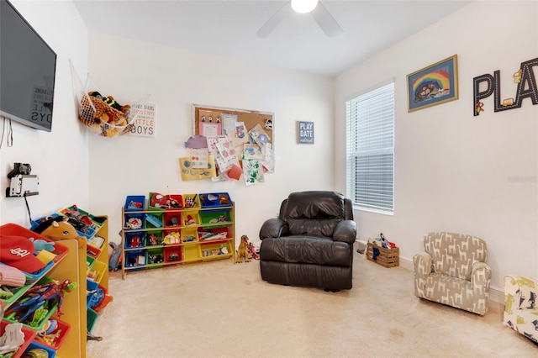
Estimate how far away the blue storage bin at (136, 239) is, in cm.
287.5
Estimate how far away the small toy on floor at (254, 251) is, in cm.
335.2
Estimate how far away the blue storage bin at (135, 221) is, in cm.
285.9
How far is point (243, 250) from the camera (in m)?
3.207
